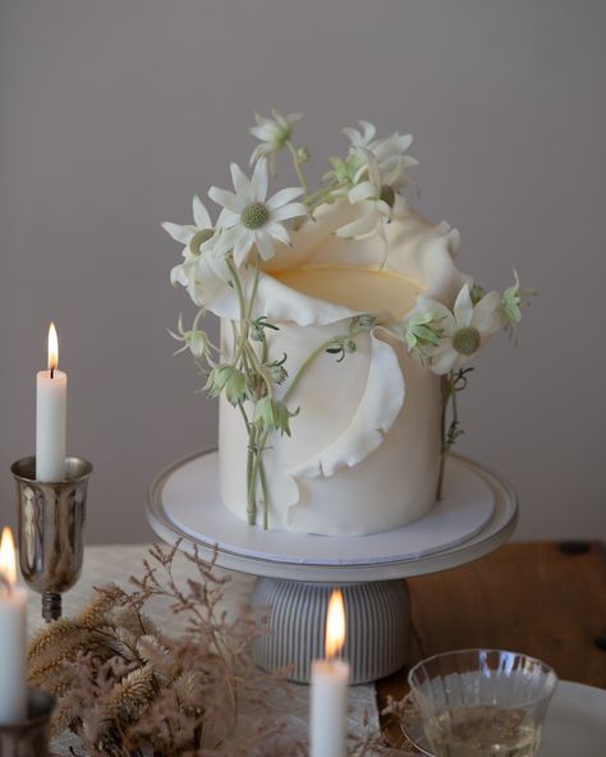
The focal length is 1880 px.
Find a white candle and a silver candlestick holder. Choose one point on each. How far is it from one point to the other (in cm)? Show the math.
White candle: pixel (51, 416), depth ≈ 130.7 cm
Silver candlestick holder: pixel (51, 530), depth ≈ 128.6 cm
Gap in the image plane ≈ 7.7 cm
Depth gap = 130.7 - 128.6 = 2.1 cm
Total distance = √(gap in the image plane² + depth gap²) = √(7.7² + 2.1²) = 8.0 cm
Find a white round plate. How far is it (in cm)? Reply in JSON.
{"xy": [334, 556], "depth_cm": 137.9}
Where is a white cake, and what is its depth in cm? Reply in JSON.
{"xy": [349, 397], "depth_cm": 139.1}
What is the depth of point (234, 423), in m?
1.442
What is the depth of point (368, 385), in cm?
138.0
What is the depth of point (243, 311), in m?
1.365
